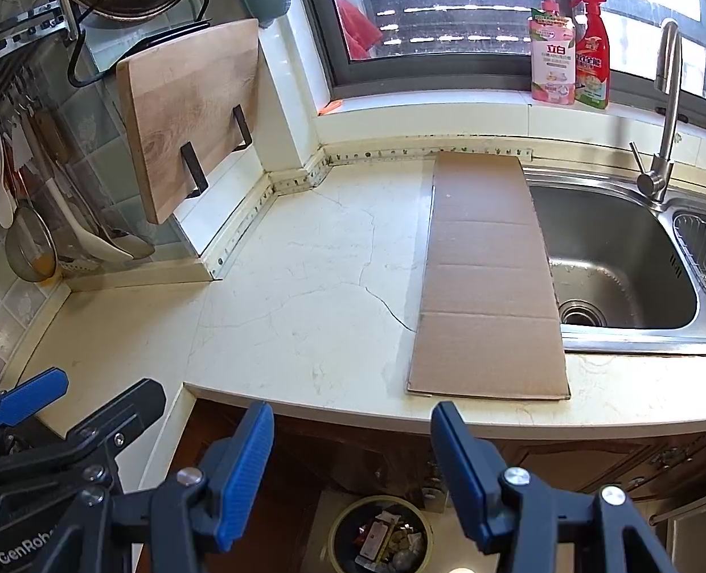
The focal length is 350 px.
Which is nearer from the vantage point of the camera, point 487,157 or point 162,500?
point 162,500

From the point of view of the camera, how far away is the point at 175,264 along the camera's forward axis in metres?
0.533

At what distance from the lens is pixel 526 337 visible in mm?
339

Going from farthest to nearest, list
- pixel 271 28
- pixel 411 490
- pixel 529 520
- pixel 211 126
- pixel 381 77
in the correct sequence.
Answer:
1. pixel 381 77
2. pixel 411 490
3. pixel 271 28
4. pixel 211 126
5. pixel 529 520

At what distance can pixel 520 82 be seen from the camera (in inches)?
24.13

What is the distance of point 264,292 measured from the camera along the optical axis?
0.488 metres

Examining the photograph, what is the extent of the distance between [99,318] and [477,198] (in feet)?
2.395

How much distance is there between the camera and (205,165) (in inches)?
18.71

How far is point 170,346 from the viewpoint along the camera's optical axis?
45.7 centimetres

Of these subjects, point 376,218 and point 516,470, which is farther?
point 376,218

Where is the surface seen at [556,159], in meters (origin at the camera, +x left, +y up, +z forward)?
(-0.418, 0.273, 0.601)

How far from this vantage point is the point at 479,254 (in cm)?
44.0

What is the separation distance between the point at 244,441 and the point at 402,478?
54.7 cm

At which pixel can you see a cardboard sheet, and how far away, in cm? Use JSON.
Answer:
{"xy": [490, 279], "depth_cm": 40.6}

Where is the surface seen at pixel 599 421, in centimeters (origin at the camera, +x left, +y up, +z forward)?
(-24.2, -12.6, 26.0)

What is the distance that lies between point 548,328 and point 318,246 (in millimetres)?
347

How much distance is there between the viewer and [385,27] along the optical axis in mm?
647

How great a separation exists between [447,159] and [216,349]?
534 millimetres
